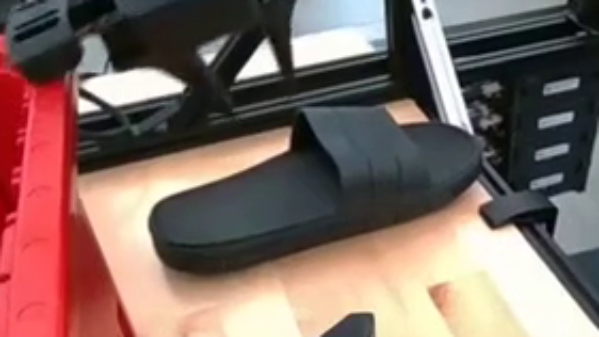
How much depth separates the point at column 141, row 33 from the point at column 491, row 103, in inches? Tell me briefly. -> About 17.9 inches.
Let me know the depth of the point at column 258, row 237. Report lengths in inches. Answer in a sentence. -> I'd say 20.2 inches.
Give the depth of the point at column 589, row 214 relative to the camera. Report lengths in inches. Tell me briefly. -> Estimated at 70.1 inches.
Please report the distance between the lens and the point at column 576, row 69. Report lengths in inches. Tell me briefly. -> Somewhere near 28.7 inches.
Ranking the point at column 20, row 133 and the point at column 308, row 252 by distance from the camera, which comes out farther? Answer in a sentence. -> The farther one is the point at column 308, row 252.
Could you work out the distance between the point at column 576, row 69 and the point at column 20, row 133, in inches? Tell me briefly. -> About 22.5 inches, straight-line.
